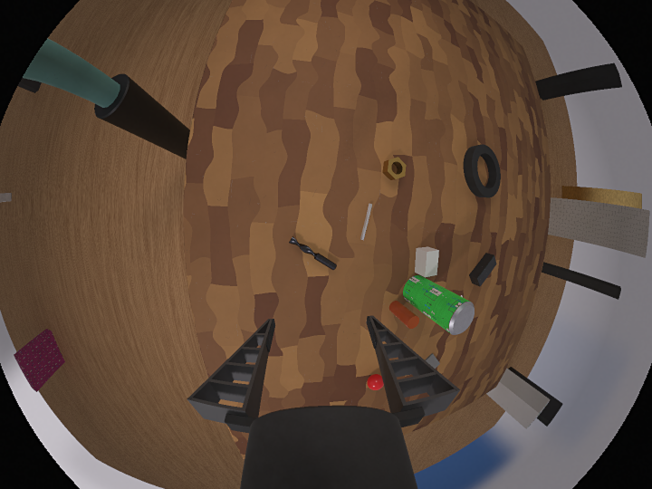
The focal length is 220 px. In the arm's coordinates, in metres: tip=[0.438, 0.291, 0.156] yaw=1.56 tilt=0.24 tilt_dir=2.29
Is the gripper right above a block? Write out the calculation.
Block: at (426, 262)
Going straight down, the gripper lands at: (299, 267)
Gap right in the image ≈ 0.205 m
Gap up in the image ≈ -0.003 m
Image right, in the arm's axes = (cos(yaw), sin(yaw)) = (cos(1.56), sin(1.56)) = (0.011, 1.000)
Image up, in the arm's axes = (-sin(yaw), cos(yaw)) = (-1.000, 0.011)
Move = gap right · image right + gap up · image up = 0.205 · (0.011, 1.000) + (-0.003) · (-1.000, 0.011) = (0.005, 0.205) m
Target = tip + move = (0.438, 0.291) + (0.005, 0.205) = (0.443, 0.496) m
Distance to move = √(0.005² + 0.205²) = 0.205 m
Lined up (within 0.02 m)? 0.205 ≥ 0.02, so no
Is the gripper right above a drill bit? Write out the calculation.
Drill bit: at (316, 255)
Going straight down, the gripper lands at: (299, 267)
Gap right in the image ≈ 0.025 m
Gap up in the image ≈ 0.017 m
Image right, in the arm's axes = (cos(yaw), sin(yaw)) = (cos(1.56), sin(1.56)) = (0.011, 1.000)
Image up, in the arm's axes = (-sin(yaw), cos(yaw)) = (-1.000, 0.011)
Move = gap right · image right + gap up · image up = 0.025 · (0.011, 1.000) + 0.017 · (-1.000, 0.011) = (-0.017, 0.025) m
Target = tip + move = (0.438, 0.291) + (-0.017, 0.025) = (0.421, 0.316) m
Distance to move = √((-0.017)² + 0.025²) = 0.030 m
Lined up (within 0.02 m)? 0.030 ≥ 0.02, so no
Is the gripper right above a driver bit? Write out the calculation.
Driver bit: at (366, 221)
Going straight down, the gripper lands at: (299, 267)
Gap right in the image ≈ 0.103 m
Gap up in the image ≈ 0.064 m
Image right, in the arm's axes = (cos(yaw), sin(yaw)) = (cos(1.56), sin(1.56)) = (0.011, 1.000)
Image up, in the arm's axes = (-sin(yaw), cos(yaw)) = (-1.000, 0.011)
Move = gap right · image right + gap up · image up = 0.103 · (0.011, 1.000) + 0.064 · (-1.000, 0.011) = (-0.063, 0.104) m
Target = tip + move = (0.438, 0.291) + (-0.063, 0.104) = (0.375, 0.395) m
Distance to move = √((-0.063)² + 0.104²) = 0.122 m
Lined up (within 0.02 m)? 0.122 ≥ 0.02, so no
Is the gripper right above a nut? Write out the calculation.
Nut: at (398, 166)
Going straight down, the gripper lands at: (299, 267)
Gap right in the image ≈ 0.160 m
Gap up in the image ≈ 0.153 m
Image right, in the arm's axes = (cos(yaw), sin(yaw)) = (cos(1.56), sin(1.56)) = (0.011, 1.000)
Image up, in the arm's axes = (-sin(yaw), cos(yaw)) = (-1.000, 0.011)
Move = gap right · image right + gap up · image up = 0.160 · (0.011, 1.000) + 0.153 · (-1.000, 0.011) = (-0.151, 0.162) m
Target = tip + move = (0.438, 0.291) + (-0.151, 0.162) = (0.287, 0.453) m
Distance to move = √((-0.151)² + 0.162²) = 0.221 m
Lined up (within 0.02 m)? 0.221 ≥ 0.02, so no
